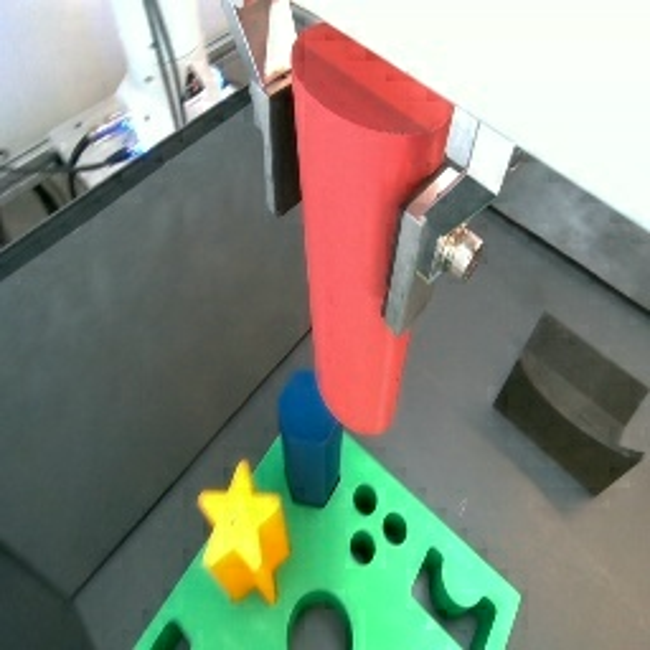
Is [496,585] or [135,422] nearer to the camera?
[496,585]

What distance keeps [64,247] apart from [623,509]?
22.64 inches

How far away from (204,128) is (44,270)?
0.628ft

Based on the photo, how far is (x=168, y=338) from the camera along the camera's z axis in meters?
0.407

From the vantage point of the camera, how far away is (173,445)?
413 millimetres

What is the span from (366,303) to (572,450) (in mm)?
356

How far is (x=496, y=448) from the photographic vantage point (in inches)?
17.11

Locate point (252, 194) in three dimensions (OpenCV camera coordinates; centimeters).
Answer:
(-7.4, -11.4, 45.4)

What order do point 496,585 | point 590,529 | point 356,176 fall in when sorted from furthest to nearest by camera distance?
point 590,529 > point 496,585 > point 356,176

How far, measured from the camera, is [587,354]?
452 millimetres

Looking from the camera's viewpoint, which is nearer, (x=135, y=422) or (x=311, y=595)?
(x=311, y=595)

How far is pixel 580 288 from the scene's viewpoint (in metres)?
0.538

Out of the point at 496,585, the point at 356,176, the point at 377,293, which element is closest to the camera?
the point at 356,176

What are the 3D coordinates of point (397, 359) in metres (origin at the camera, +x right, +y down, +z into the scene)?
(0.037, 0.011, 0.186)

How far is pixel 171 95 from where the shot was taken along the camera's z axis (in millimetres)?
555

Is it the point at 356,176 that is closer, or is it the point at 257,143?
the point at 356,176

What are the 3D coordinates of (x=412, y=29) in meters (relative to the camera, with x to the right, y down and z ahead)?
(0.019, -0.044, 0.078)

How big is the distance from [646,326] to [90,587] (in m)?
0.678

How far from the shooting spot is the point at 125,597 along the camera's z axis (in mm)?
368

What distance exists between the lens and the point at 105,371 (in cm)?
37.5

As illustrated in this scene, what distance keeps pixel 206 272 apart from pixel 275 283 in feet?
0.274

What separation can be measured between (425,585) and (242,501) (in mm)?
207

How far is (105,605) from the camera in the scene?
36.5 cm
